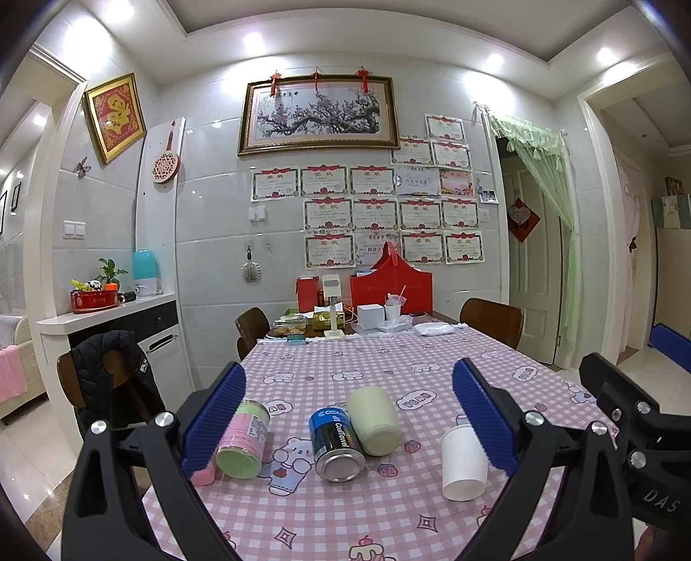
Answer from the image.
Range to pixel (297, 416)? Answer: Roughly 0.46 meters.
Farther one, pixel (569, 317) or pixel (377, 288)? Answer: Looks like pixel (569, 317).
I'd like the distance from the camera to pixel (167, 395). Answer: The camera is 1.15 meters from pixel (167, 395).
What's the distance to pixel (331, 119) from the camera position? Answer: I'd estimate 1.36 meters.
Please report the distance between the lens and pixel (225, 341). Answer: The depth is 1.46 meters.
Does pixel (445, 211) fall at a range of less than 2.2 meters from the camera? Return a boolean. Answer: true
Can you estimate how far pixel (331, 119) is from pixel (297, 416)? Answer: Roughly 1.54 meters.
